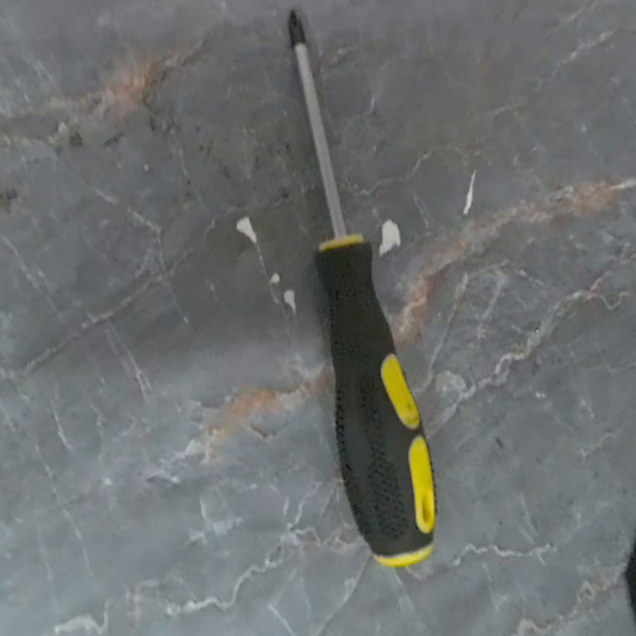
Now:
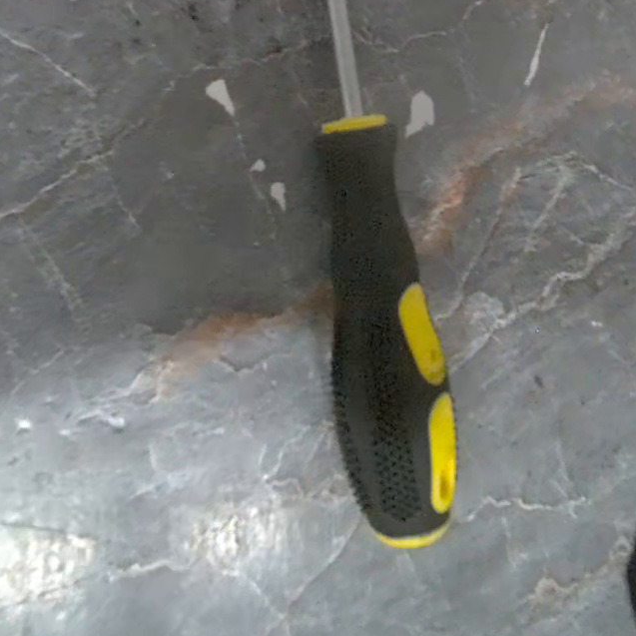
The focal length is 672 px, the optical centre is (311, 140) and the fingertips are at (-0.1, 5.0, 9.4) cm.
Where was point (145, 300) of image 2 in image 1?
[195, 381]
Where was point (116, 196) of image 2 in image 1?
[175, 303]
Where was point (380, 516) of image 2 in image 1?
[379, 538]
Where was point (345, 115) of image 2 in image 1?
[335, 236]
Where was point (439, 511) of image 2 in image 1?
[424, 532]
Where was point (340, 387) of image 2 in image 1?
[343, 441]
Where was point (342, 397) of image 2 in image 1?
[344, 448]
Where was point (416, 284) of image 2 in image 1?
[394, 356]
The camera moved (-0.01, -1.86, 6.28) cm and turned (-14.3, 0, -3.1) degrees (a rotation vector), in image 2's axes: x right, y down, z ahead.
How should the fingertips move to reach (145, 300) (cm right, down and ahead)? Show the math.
In image 1: (195, 381)
Lens distortion: small, but non-square pixels can throw off triangulation
Depth by eye ≈ 14.6 cm
Right of the camera ≈ -3.6 cm
Down from the camera ≈ 3.2 cm
From the fingertips = (right, down, depth) − fingertips = (-3.6, 3.2, 14.6) − (-0.1, 5.0, 9.4) = (-3.5, -1.8, 5.2) cm
Between the fingers? no
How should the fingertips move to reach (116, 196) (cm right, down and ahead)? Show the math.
In image 1: (175, 303)
Lens distortion: small, but non-square pixels can throw off triangulation
Depth by eye ≈ 14.4 cm
Right of the camera = (x − centre x) × depth ÷ focal length = (116 − 311) × 14.4 ÷ 672 = -4.2 cm
Down from the camera = (y − centre y) × depth ÷ focal length = (196 − 140) × 14.4 ÷ 672 = 1.2 cm
From the fingertips = (right, down, depth) − fingertips = (-4.2, 1.2, 14.4) − (-0.1, 5.0, 9.4) = (-4.1, -3.8, 5.0) cm
Between the fingers? no
